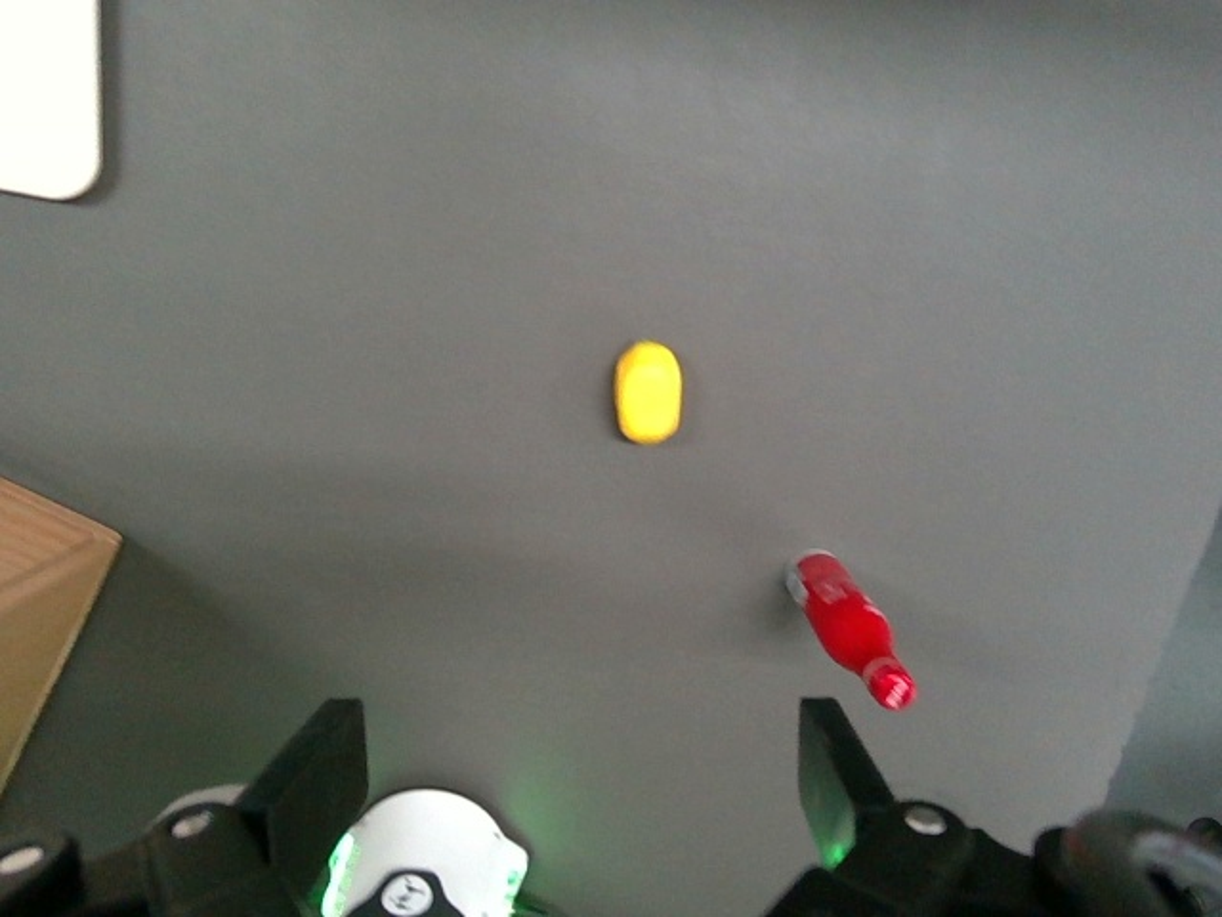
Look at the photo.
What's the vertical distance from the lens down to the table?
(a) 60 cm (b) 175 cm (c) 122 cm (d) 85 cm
(a)
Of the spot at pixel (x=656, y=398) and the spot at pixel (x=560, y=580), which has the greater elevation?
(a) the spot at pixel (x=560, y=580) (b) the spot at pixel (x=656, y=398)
(b)
